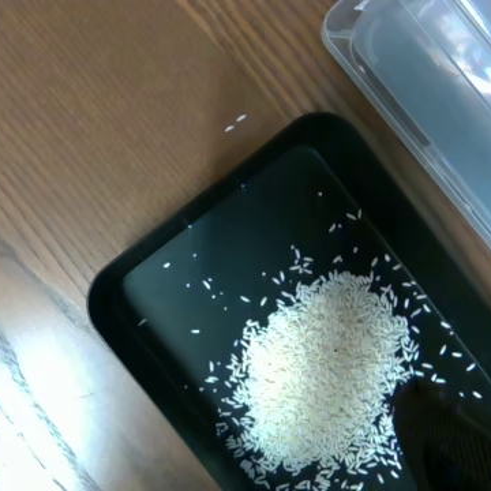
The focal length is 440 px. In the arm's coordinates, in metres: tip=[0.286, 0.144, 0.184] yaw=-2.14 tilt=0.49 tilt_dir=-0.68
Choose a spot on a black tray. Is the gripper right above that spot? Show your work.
Black tray: pixel (311, 177)
Where the gripper would land: (161, 309)
Offset right in the image: about 0.097 m
Offset up in the image: about 0.086 m
Image right, in the arm's axes = (cos(yaw), sin(yaw)) = (cos(-2.14), sin(-2.14)) = (-0.539, -0.842)
Image up, in the arm's axes = (-sin(yaw), cos(yaw)) = (0.842, -0.539)
Move = offset right * image right + offset up * image up = 0.097 * (-0.539, -0.842) + 0.086 * (0.842, -0.539) = (0.020, -0.128) m
New position = tip + move = (0.286, 0.144) + (0.020, -0.128) = (0.306, 0.016) m
Length of the move = sqrt(0.020^2 + (-0.128)^2) = 0.130 m
Lined up (within 0.02 m)? 0.130 >= 0.02, so no
